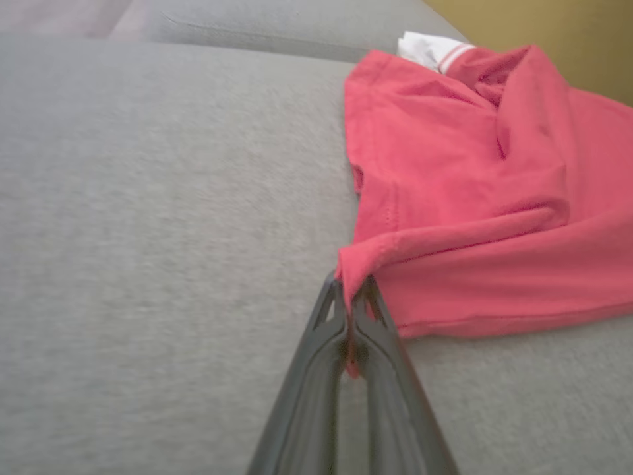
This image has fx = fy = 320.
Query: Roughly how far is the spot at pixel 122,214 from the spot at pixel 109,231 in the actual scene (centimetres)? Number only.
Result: 0.9
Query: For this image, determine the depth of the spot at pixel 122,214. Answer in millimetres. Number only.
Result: 133
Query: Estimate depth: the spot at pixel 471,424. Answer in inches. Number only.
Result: 3.8
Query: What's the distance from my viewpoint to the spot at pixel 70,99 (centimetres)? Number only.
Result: 18.4
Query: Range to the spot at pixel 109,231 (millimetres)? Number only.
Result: 127
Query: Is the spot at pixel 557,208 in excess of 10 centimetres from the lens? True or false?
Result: True
